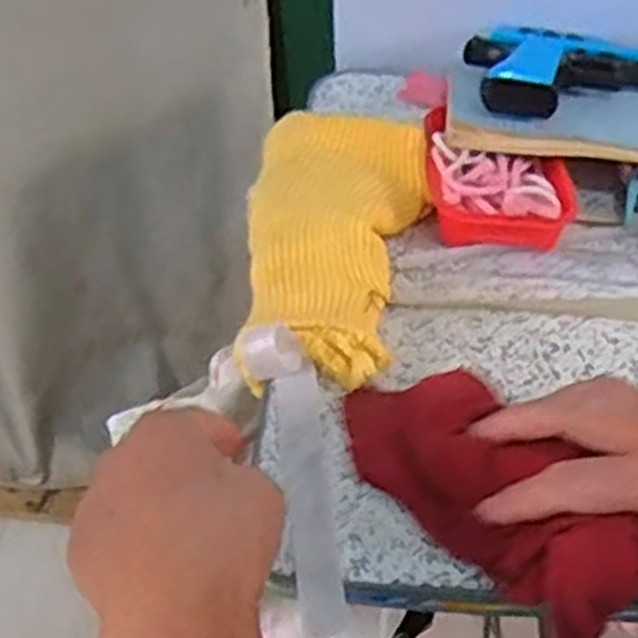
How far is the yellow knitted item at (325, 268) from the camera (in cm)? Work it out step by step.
Edges: (416, 122), (343, 390)
Actual size ≈ 15.6 cm
Apparent size = √((416 - 343)² + (390 - 122)²) = 278 px
Focal length ≈ 900 px
Distance = focal length × actual size / apparent size = 900 × 15.6 / 278 = 50.5 cm
